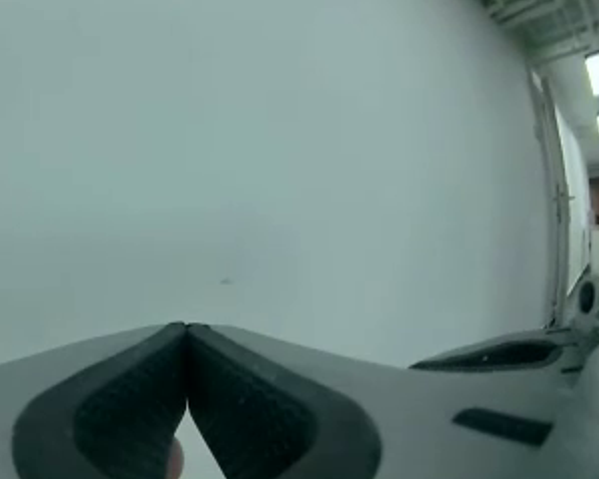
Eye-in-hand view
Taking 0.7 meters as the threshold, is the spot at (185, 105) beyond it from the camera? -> nope
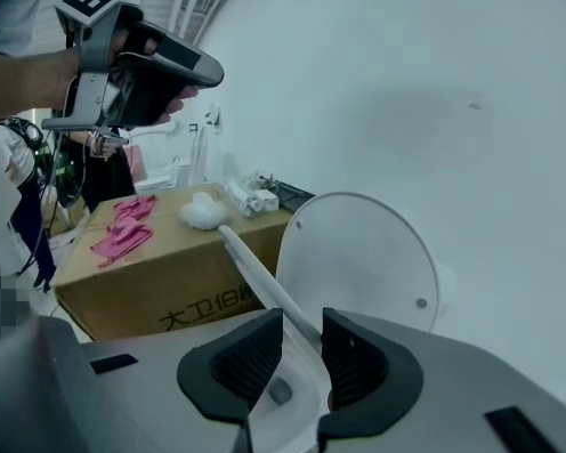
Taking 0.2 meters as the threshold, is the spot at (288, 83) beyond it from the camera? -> yep
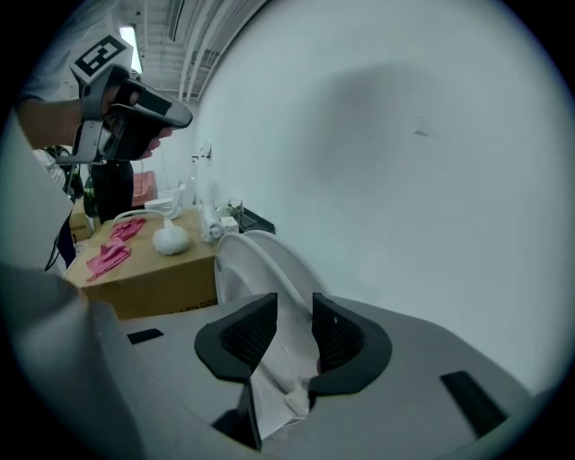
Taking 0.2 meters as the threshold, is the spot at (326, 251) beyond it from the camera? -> yep
